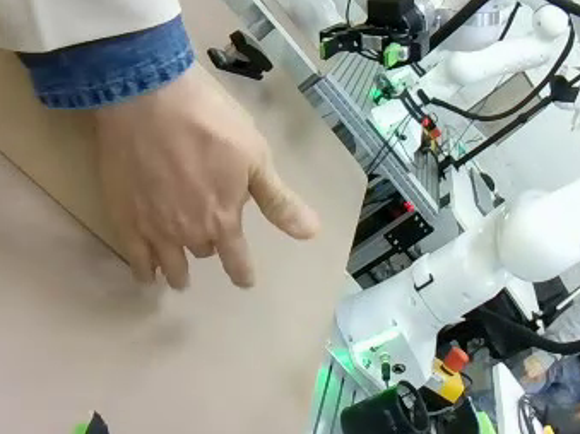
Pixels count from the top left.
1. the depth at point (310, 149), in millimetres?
Roughly 921 mm
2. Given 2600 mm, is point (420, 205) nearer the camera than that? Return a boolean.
True
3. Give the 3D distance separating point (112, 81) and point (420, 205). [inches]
Roughly 68 in
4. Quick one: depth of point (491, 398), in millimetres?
Roughly 1171 mm
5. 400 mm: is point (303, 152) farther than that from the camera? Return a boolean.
True
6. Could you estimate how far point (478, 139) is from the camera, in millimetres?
Roughly 2644 mm
